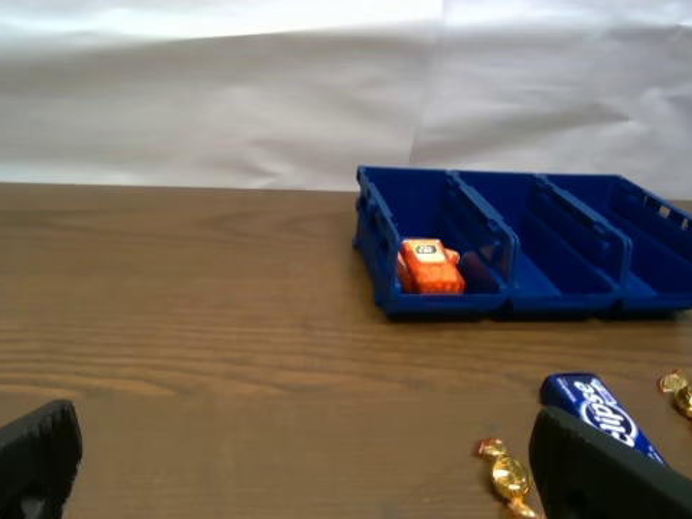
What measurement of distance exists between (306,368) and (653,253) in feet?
1.221

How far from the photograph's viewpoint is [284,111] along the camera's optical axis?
1.850ft

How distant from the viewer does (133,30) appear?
48.9 centimetres

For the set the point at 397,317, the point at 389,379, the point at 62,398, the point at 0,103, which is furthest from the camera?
the point at 0,103

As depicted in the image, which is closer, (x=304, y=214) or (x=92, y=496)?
(x=92, y=496)

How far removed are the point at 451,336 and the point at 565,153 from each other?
1.301ft

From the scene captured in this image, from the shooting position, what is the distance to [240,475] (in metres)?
0.264

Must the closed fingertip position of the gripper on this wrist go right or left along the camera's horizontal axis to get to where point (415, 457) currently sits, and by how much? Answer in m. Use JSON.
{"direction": "right", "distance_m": 0.053}

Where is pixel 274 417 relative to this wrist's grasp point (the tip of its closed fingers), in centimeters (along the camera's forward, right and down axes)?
(20.7, -3.7, 6.8)

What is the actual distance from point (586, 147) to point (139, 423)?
64.6 centimetres

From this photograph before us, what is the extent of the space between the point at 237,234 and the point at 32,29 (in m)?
0.315

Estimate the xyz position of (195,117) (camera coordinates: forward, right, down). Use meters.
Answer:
(0.551, -0.183, -0.173)

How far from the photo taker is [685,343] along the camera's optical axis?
1.419 ft

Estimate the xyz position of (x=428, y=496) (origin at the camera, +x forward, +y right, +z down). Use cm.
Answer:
(27.2, 4.7, 13.5)

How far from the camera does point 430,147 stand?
623mm

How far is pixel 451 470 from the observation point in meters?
0.288

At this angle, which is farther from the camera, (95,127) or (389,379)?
(95,127)

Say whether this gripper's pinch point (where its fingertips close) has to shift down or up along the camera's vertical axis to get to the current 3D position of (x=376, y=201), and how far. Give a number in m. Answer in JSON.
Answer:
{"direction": "up", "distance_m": 0.088}

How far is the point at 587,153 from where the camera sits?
26.48 inches

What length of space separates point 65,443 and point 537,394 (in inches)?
13.17

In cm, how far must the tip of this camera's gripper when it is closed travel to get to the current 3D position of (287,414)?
22.3

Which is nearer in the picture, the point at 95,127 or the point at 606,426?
the point at 606,426

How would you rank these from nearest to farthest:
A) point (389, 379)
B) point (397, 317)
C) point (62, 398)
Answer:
point (62, 398) < point (389, 379) < point (397, 317)

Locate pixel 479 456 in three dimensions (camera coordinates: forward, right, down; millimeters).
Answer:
(301, 82, 123)

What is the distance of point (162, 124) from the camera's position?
54.9cm

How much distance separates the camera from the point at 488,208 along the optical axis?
1.406 ft

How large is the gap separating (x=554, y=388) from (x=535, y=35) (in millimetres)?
426
